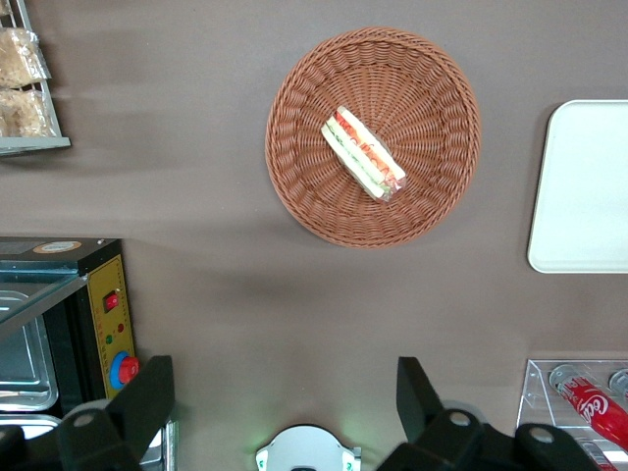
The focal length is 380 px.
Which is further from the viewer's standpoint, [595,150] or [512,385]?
[512,385]

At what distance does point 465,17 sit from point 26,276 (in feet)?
2.317

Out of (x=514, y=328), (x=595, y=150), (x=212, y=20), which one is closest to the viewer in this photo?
(x=212, y=20)

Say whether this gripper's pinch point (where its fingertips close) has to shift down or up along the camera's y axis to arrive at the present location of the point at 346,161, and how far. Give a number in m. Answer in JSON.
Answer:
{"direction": "up", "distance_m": 0.156}

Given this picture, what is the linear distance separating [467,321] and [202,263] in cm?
46.1

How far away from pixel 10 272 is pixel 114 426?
555mm

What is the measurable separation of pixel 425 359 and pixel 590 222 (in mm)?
349

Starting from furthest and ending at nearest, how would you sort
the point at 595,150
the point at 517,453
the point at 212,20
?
the point at 595,150
the point at 212,20
the point at 517,453

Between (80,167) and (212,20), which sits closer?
(212,20)

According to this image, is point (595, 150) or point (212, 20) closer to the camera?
point (212, 20)

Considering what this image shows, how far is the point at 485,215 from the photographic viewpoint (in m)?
0.601

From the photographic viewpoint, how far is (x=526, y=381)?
2.236 ft

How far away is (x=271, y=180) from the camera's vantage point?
0.541 metres

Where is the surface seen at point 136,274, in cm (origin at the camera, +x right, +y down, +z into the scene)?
(-30.3, 5.7, 63.9)

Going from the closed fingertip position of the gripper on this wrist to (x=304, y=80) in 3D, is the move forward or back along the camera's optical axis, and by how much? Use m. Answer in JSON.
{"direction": "forward", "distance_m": 0.356}

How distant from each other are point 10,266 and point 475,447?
0.631 metres

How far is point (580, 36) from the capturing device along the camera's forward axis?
52.9 centimetres

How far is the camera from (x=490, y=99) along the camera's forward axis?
1.815 feet

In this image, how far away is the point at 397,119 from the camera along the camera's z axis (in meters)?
0.551

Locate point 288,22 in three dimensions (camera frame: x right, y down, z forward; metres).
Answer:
(-0.039, -0.306, 0.530)

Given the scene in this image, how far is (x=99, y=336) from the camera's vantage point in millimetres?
571

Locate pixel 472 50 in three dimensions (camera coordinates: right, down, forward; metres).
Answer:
(0.221, -0.269, 0.535)

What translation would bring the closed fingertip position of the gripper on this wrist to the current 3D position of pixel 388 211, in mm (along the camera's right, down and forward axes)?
(122, -97, 424)

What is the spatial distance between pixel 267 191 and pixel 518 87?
0.400 m

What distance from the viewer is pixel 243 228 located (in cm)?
61.4

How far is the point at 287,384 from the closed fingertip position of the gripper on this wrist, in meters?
0.572

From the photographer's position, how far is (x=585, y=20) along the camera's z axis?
523 millimetres
